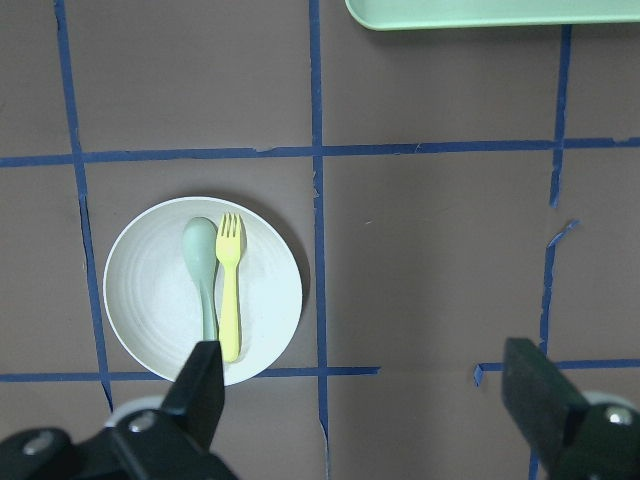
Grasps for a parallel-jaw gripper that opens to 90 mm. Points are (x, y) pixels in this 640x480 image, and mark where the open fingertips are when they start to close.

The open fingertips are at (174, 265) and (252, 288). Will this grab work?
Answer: Yes

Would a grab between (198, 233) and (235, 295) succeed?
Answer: No

